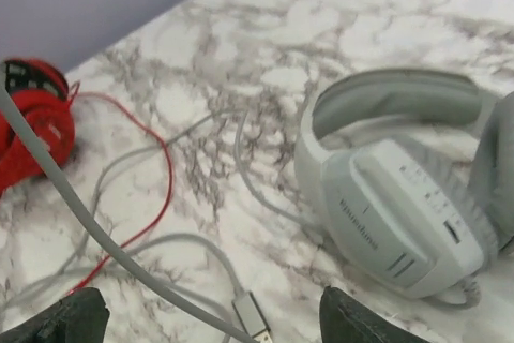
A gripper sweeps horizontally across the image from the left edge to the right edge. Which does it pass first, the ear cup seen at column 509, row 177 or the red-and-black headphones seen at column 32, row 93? The red-and-black headphones.
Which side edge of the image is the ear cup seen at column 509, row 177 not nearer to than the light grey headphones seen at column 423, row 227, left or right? Left.
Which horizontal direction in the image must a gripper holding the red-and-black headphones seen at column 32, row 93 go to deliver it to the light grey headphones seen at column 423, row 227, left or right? Right.
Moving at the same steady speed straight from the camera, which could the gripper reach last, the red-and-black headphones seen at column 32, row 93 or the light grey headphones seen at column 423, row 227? The red-and-black headphones.
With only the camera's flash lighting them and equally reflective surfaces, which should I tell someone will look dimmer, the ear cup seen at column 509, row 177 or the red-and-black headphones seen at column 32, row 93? The red-and-black headphones.
